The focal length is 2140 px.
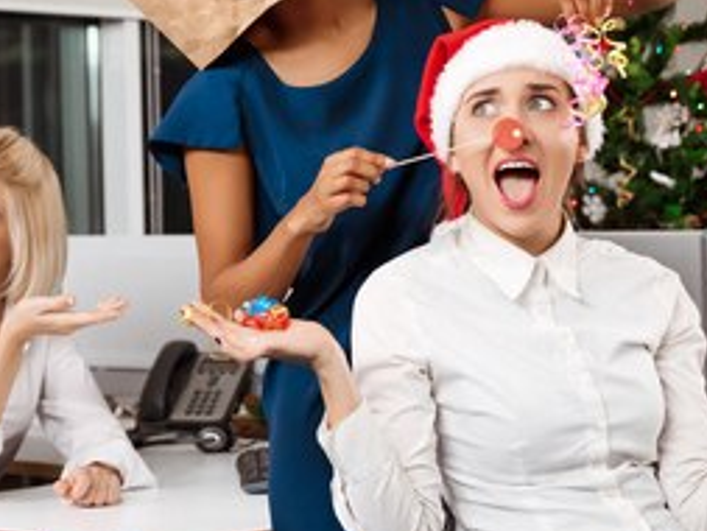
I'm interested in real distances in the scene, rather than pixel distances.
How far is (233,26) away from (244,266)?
0.29m

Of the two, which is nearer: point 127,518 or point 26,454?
point 127,518

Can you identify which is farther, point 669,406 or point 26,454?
point 26,454

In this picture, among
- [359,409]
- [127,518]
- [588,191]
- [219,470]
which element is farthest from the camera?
[588,191]

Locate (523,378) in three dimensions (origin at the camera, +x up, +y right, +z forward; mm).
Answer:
(-133, 200, 2540)

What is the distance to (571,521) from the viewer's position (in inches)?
98.6

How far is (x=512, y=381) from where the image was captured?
8.33 ft

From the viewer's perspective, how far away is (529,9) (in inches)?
110

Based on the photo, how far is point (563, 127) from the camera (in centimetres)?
263

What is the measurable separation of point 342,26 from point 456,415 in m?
0.51

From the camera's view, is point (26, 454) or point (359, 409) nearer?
point (359, 409)

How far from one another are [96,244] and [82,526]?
1357 mm

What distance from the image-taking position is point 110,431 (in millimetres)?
3334

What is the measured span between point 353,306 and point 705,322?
93 centimetres

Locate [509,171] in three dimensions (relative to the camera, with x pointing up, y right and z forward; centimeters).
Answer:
(11, 19, 260)

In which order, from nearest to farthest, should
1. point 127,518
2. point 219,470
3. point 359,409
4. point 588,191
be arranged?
point 359,409
point 127,518
point 219,470
point 588,191

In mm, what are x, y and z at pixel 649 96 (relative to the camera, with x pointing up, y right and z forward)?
(452, 790, 5779)

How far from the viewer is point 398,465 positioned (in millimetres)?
2421

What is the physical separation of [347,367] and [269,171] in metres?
0.32

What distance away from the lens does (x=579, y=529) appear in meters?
2.50

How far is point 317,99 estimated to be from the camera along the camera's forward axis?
104 inches

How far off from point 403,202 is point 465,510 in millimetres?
407

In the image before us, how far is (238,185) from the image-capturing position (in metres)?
2.65
